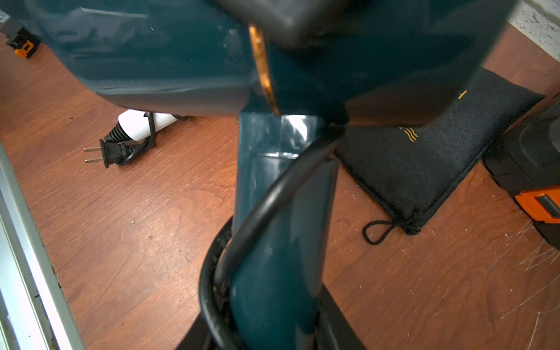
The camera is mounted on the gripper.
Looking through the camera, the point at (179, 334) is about 19.8 cm away.
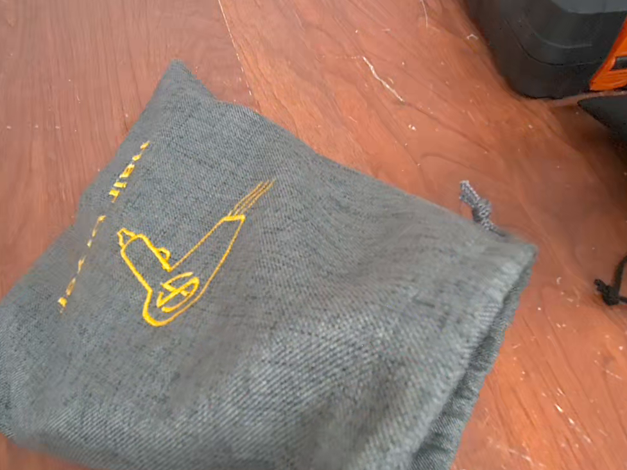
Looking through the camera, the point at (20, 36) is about 36.5 cm away.
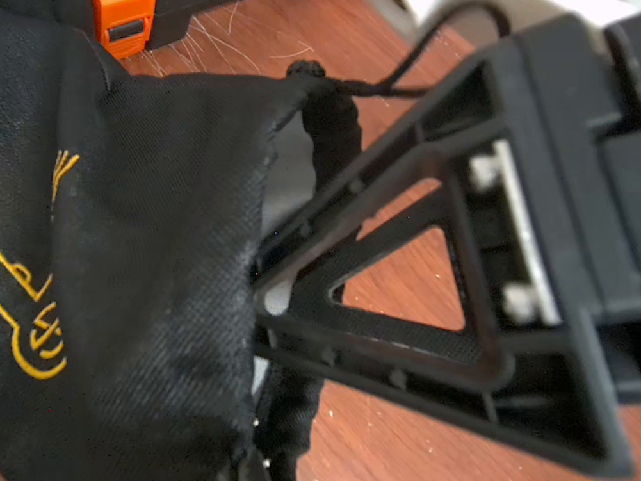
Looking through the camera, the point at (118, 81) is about 16.8 cm away.
